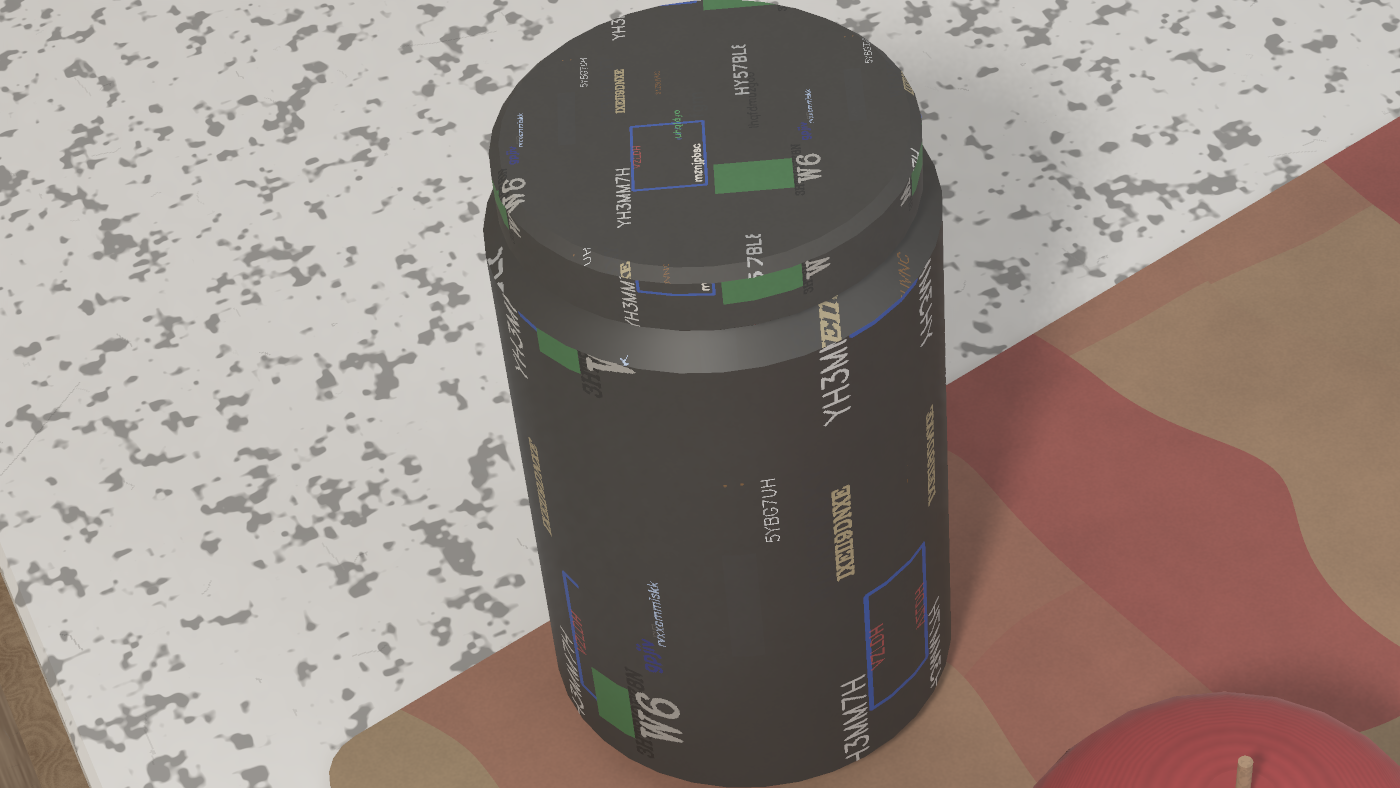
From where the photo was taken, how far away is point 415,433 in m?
0.662

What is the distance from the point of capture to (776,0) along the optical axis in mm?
767

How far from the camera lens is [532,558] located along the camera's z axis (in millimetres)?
632

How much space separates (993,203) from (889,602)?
0.179m

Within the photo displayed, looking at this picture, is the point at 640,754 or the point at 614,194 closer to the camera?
the point at 614,194

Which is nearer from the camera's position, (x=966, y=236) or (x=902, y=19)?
(x=966, y=236)

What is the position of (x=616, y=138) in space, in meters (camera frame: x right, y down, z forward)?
(-0.015, -0.045, 0.505)

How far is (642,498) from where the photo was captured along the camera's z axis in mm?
517

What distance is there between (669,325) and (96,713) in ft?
0.632

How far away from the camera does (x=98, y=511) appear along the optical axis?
65.2cm

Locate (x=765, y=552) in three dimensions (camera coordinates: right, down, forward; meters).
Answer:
(0.012, 0.029, 0.524)

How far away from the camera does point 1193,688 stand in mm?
591

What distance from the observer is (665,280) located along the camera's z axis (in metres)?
0.480

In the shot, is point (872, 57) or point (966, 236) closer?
point (872, 57)

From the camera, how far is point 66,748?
1.582 m

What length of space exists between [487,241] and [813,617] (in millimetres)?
96

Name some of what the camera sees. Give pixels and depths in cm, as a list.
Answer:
- jar (729, 384): 49.2 cm

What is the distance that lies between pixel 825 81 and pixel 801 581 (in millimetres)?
94
